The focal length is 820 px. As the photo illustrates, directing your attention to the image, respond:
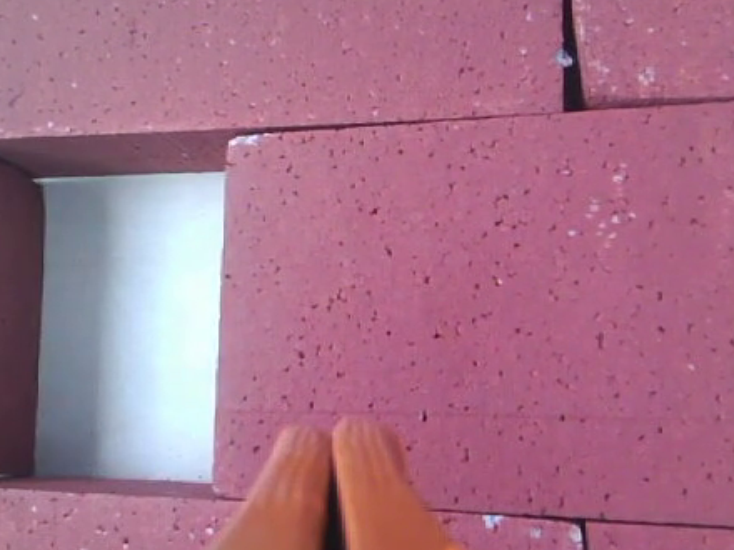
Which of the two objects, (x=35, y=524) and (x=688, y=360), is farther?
(x=35, y=524)

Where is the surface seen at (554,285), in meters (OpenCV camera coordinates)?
(0.055, 0.003, 0.245)

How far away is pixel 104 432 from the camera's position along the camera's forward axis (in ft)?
1.06

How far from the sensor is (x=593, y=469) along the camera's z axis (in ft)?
0.77

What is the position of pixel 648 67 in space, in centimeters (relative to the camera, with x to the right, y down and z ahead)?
(8.4, -6.2, 24.9)

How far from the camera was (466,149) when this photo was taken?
10.13 inches

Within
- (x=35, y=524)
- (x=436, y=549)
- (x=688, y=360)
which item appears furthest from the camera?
(x=35, y=524)

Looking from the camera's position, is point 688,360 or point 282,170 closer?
point 688,360

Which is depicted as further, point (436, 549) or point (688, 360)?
point (688, 360)

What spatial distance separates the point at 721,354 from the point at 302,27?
0.17 meters

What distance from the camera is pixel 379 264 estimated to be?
25.7 centimetres

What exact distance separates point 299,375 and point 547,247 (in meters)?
0.09

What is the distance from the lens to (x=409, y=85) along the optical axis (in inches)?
10.42

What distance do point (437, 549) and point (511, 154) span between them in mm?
185

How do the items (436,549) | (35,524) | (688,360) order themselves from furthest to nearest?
1. (35,524)
2. (688,360)
3. (436,549)

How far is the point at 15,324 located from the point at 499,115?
0.20 metres

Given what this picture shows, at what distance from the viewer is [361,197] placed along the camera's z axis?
0.26 meters

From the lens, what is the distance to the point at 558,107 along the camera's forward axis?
0.25 m

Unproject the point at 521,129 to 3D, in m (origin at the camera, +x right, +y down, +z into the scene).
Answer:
(0.047, -0.045, 0.254)

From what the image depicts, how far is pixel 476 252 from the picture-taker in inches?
9.90

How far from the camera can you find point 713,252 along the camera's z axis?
23.7cm

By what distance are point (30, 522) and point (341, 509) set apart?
21.0 centimetres

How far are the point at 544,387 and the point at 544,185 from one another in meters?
0.06
